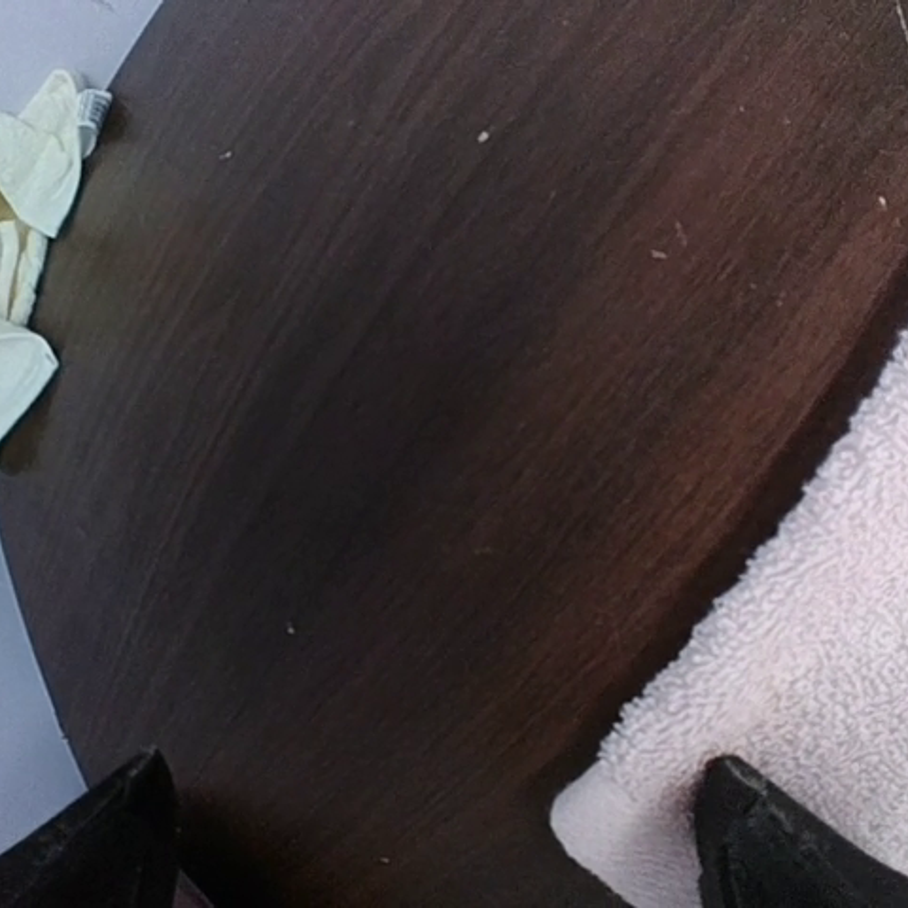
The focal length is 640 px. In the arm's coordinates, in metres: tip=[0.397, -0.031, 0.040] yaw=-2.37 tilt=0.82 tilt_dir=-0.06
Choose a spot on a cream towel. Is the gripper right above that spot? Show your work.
Cream towel: at (854, 666)
Going straight down, the gripper lands at: (524, 759)
Offset right in the picture ≈ 0.061 m
Offset up in the picture ≈ 0.021 m
Picture right, in the arm's axes = (cos(yaw), sin(yaw)) = (cos(-2.37), sin(-2.37)) = (-0.717, -0.697)
Picture up, in the arm's axes = (-sin(yaw), cos(yaw)) = (0.697, -0.717)
Move = offset right × picture right + offset up × picture up = 0.061 × (-0.717, -0.697) + 0.021 × (0.697, -0.717) = (-0.029, -0.058) m
New position = tip + move = (0.397, -0.031) + (-0.029, -0.058) = (0.368, -0.089) m
Distance to move = √((-0.029)² + (-0.058)²) = 0.065 m
Lined up (within 0.02 m)? 0.065 ≥ 0.02, so no
